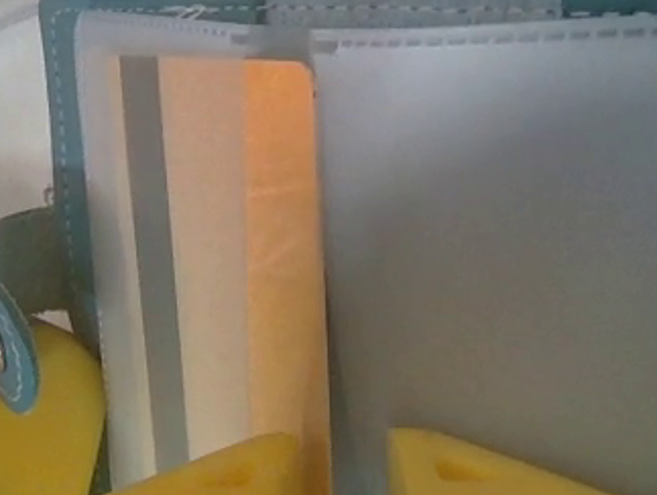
Q: Give me the depth of the point at <43, 347>. Answer in inches. Tell me briefly.
A: 5.5 inches or so.
Q: From the camera, how far is the point at <489, 163>? Answer in inches. Tell me briefly.
A: I'd say 2.9 inches.
Q: Depth estimate for the point at <474, 247>, please. Answer in inches. Tell me briefly.
A: The depth is 3.0 inches.
Q: which of the point at <464, 337> and the point at <68, 210> does the camera see from farther away
Tell me briefly.
A: The point at <68, 210>, by depth.
